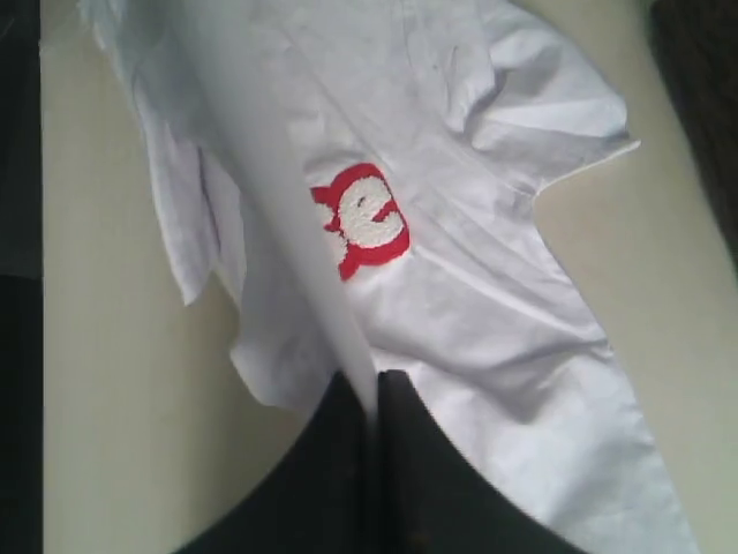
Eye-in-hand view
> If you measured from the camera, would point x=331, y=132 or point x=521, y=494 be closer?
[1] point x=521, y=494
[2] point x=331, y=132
1
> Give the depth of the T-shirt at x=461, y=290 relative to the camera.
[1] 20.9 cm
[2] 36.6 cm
2
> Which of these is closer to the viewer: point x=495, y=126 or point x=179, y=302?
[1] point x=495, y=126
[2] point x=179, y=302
2
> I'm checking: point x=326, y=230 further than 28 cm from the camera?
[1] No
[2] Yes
2
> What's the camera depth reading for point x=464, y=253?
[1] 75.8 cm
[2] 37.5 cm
2
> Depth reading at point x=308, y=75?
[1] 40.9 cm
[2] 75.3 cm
1
